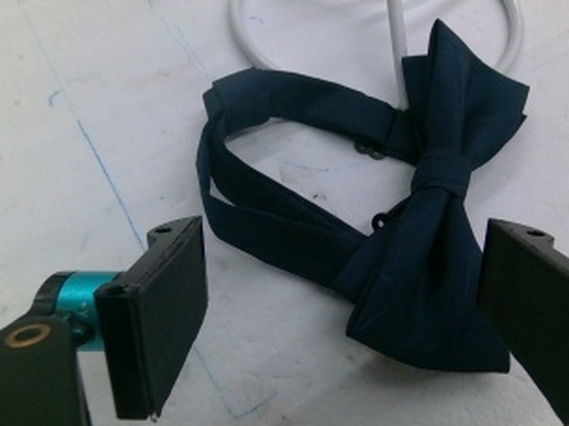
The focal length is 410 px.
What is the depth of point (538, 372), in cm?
7.5
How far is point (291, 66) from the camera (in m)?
0.177
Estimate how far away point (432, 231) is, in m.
0.120
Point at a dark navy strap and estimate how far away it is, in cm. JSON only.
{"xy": [402, 270], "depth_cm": 11.5}
